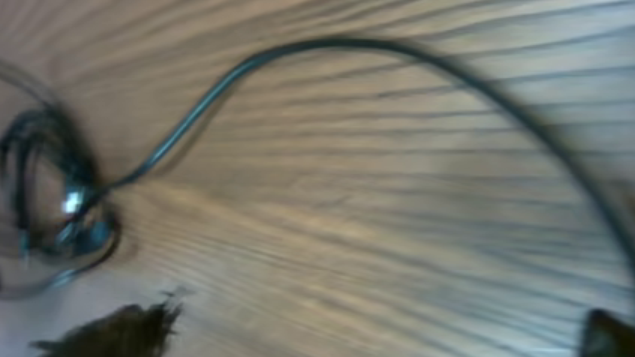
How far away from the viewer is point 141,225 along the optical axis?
0.307m

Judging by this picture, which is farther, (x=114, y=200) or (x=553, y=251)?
(x=114, y=200)

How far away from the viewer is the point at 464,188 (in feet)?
0.565

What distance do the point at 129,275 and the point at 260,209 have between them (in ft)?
0.436

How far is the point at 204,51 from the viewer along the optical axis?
0.244m

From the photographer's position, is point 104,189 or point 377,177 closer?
point 377,177

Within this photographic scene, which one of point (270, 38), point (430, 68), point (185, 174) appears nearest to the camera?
point (430, 68)

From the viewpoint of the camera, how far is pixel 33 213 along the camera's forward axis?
39.6cm

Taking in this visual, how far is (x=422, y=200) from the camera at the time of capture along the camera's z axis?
18.4 cm

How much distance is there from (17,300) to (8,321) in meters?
0.038

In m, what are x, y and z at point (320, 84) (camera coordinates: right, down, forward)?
(0.002, -0.039, 0.204)

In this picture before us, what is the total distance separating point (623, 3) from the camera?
0.129m

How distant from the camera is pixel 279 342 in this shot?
25.1 cm

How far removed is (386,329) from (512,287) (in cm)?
6.1

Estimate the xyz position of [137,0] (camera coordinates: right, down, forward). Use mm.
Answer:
(-96, -96, 269)

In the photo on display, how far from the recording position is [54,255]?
1.267 ft

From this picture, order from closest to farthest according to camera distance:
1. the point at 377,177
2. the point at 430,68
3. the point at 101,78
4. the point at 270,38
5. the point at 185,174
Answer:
the point at 430,68
the point at 377,177
the point at 270,38
the point at 185,174
the point at 101,78

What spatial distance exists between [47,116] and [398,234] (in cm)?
27.6

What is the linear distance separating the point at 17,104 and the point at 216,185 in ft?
0.704

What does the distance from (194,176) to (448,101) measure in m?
0.150

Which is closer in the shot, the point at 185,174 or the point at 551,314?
the point at 551,314

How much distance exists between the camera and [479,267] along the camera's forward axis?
175 millimetres

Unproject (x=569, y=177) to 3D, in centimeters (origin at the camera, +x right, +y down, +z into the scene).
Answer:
(8.1, 0.0, 14.8)
